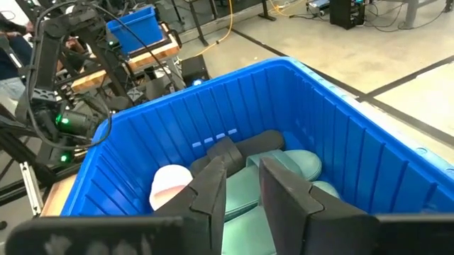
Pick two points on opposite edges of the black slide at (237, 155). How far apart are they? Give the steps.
Actual span ≈ 7.7 cm
Edge pixels: (227, 137), (243, 167)
Apparent span = sqrt((243 - 227)^2 + (167 - 137)^2) = 34 px
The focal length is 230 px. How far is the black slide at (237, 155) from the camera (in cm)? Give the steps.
Distance = focal length * actual span / apparent span = 230 * 7.7 / 34 = 52.1 cm
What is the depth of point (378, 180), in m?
0.312
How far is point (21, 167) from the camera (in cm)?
66.6
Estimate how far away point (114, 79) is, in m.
0.615
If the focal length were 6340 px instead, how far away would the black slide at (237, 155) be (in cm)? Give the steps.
Distance = focal length * actual span / apparent span = 6340 * 7.7 / 34 = 1435.8 cm
